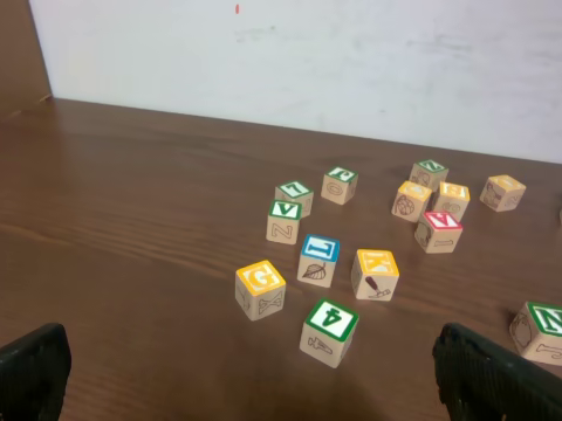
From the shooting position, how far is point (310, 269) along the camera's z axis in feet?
1.075

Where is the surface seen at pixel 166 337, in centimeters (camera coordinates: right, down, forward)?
(-8.5, 9.4, 27.6)

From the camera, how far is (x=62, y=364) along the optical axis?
3.47 inches

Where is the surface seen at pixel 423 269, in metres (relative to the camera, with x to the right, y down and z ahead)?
(0.131, 0.055, 0.365)

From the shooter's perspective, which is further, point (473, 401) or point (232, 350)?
point (232, 350)

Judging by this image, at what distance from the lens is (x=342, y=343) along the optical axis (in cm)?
25.4

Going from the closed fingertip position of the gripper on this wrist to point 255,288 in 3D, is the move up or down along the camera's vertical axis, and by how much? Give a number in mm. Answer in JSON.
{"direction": "down", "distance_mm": 25}

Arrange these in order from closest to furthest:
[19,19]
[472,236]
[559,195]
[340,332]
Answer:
[340,332] < [472,236] < [559,195] < [19,19]

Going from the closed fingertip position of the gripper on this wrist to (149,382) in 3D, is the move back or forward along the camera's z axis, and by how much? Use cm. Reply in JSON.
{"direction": "forward", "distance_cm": 15.1}

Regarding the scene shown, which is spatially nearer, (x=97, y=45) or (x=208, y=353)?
(x=208, y=353)

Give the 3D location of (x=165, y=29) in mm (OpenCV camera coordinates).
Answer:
(-179, -280, 572)

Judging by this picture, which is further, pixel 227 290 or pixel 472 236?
pixel 472 236

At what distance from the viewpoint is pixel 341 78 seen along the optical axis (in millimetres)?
569

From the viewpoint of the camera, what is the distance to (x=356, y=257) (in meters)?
0.330

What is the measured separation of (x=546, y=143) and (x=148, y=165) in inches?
22.00

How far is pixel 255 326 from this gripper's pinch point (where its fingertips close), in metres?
0.206

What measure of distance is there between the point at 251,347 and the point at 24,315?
178 mm

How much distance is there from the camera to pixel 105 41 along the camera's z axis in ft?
1.962

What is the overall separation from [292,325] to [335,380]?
0.052m

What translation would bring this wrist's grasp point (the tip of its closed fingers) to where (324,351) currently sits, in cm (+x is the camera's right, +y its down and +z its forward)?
(3.9, 6.4, 17.1)

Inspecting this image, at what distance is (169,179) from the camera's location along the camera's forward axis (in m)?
0.461

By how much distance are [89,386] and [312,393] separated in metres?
0.147

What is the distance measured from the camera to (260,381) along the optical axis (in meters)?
0.256

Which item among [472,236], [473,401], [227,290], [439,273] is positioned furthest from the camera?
[472,236]

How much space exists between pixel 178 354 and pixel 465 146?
20.42 inches

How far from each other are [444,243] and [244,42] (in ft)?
1.309

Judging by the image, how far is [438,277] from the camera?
1.174 ft
